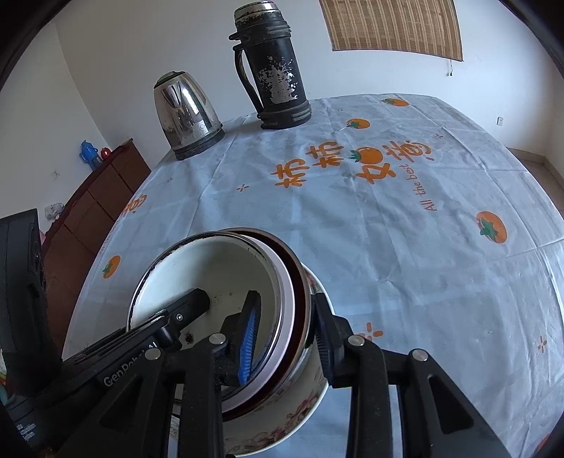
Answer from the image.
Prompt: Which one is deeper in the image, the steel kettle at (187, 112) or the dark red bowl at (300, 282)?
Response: The steel kettle sits farther back.

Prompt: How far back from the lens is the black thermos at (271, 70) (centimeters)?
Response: Somewhere near 35.4 cm.

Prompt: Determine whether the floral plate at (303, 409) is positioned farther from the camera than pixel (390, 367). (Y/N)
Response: Y.

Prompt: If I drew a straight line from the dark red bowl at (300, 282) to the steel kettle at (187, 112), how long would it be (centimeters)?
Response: Close to 55.4 cm.

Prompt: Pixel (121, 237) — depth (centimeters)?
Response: It's 36.5 cm away.

